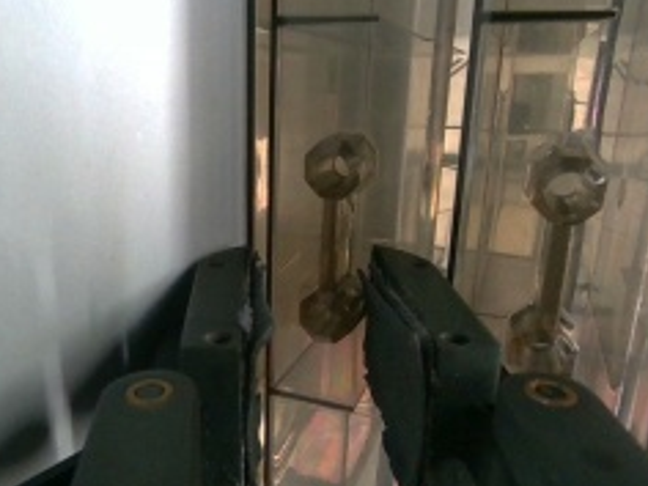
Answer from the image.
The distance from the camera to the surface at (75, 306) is 0.070 m.
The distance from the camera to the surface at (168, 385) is 0.063 m.
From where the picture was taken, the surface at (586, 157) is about 0.088 m away.
